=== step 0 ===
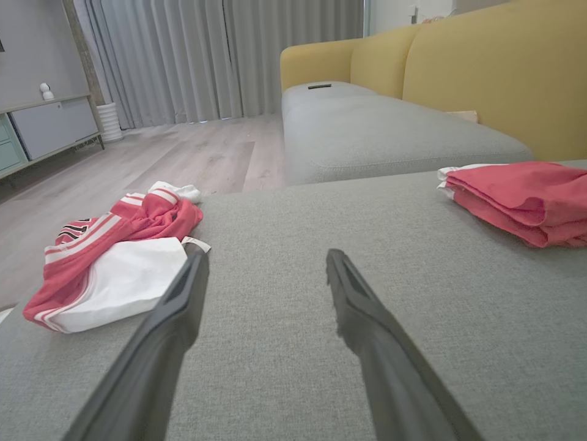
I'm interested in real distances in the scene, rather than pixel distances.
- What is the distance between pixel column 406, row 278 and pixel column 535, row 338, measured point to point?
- 3.9 inches
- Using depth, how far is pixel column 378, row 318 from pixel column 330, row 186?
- 16.8 inches
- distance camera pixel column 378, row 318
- 2.9 inches
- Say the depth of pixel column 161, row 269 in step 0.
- 10.9 inches
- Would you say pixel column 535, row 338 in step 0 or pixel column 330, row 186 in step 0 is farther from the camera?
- pixel column 330, row 186 in step 0
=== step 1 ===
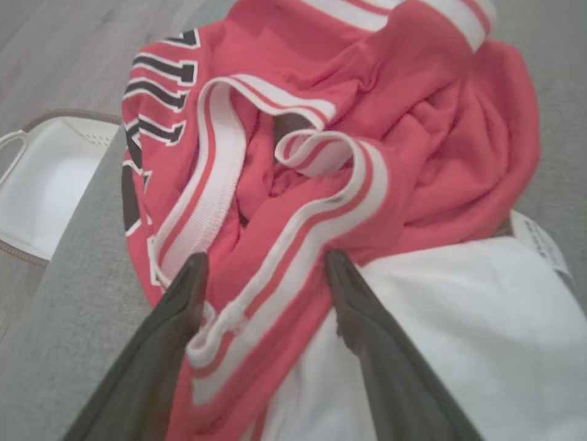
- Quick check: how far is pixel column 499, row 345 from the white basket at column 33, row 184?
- 24.2 inches
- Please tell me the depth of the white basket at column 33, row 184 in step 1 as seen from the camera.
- 17.7 inches
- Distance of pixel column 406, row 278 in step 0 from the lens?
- 10.9 inches
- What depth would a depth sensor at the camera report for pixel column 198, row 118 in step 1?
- 5.2 inches
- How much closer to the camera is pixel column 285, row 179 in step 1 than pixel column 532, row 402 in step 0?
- 2.7 inches
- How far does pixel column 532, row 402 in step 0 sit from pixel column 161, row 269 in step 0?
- 11.8 inches
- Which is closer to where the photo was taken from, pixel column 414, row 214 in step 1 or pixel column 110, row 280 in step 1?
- pixel column 414, row 214 in step 1
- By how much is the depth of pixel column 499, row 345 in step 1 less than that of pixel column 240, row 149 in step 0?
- 88.2 inches
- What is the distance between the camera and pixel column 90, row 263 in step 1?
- 5.9 inches
